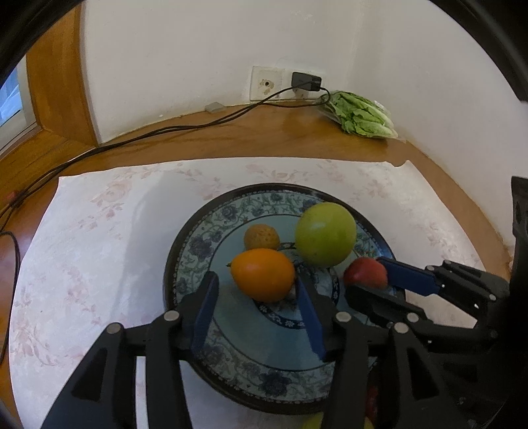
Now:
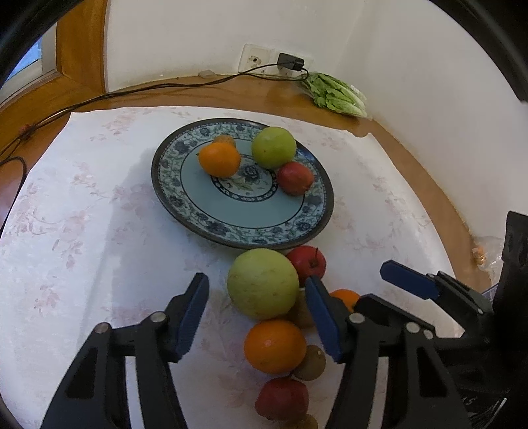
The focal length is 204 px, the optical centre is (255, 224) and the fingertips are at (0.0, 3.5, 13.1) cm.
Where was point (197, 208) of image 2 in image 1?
[242, 356]
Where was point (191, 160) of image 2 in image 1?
[218, 268]
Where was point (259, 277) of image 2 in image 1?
out of view
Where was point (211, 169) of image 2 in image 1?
[253, 293]
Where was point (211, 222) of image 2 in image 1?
[265, 376]
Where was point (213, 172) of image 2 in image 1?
[256, 297]
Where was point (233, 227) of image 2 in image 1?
[294, 373]
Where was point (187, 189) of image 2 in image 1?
[223, 327]
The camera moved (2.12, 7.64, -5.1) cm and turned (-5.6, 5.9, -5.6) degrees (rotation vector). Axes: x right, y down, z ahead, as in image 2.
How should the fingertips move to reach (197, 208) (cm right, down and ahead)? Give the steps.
Same point in image 1: (242, 356)
Lens distortion: too large to triangulate
Estimated depth: about 15.5 cm
Right of the camera: about -4.6 cm
Down from the camera: about -1.2 cm
From the fingertips = (right, down, depth) - fingertips = (-4.6, -1.2, 15.5) - (0.0, 3.5, 13.1) = (-4.6, -4.7, 2.4) cm
Would closing now pinch that exact spot? no
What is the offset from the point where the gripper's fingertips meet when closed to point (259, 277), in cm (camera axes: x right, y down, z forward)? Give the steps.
Same point in image 1: out of view, so can't triangulate
Estimated depth: about 10.4 cm
Right of the camera = (x - centre x) * depth / focal length = (259 - 255) * 10.4 / 204 = 0.2 cm
Down from the camera = (y - centre y) * depth / focal length = (277 - 224) * 10.4 / 204 = 2.7 cm
From the fingertips = (right, down, depth) - fingertips = (0.2, 2.7, 10.4) - (0.0, 3.5, 13.1) = (0.2, -0.8, -2.7) cm
Would closing now pinch that exact spot? maybe
